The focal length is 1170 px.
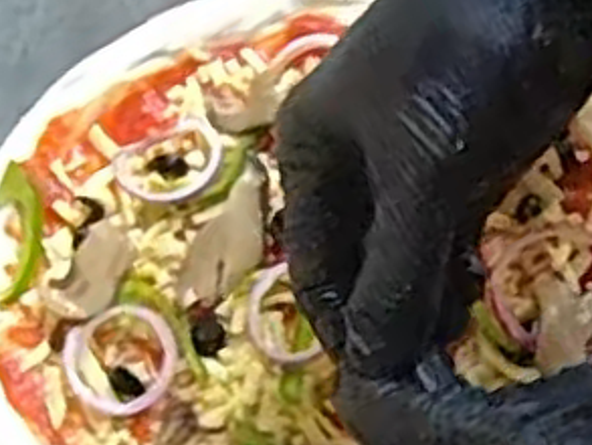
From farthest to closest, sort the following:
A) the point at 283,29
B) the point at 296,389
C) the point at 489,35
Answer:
1. the point at 283,29
2. the point at 296,389
3. the point at 489,35

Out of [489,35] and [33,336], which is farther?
[33,336]

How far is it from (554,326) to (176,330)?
0.144 meters

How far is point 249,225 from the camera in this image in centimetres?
45.8

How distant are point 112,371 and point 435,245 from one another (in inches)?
6.66

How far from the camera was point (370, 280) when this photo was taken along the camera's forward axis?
327mm

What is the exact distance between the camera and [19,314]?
0.462 m

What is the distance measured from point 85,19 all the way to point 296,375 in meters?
0.188

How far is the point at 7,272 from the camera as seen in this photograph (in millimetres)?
471

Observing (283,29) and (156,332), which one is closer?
(156,332)

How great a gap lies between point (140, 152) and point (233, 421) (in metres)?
0.117

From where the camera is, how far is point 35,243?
18.59 inches

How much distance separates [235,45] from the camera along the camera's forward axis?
49.2cm

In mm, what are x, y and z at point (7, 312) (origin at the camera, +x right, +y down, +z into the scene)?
(-113, 35, 461)

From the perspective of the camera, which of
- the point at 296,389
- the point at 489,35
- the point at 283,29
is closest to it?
the point at 489,35

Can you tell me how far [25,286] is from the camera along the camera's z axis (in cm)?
46.7

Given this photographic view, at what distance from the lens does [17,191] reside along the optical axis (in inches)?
18.79

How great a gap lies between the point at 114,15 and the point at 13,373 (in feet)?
0.530

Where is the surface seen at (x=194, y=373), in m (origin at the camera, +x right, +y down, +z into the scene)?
(-0.038, 0.057, 0.442)

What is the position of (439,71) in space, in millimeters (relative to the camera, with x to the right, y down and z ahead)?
(39, -40, 314)

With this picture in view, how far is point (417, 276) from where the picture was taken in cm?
33.0

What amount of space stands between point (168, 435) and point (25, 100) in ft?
0.534

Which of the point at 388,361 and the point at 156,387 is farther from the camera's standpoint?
the point at 156,387
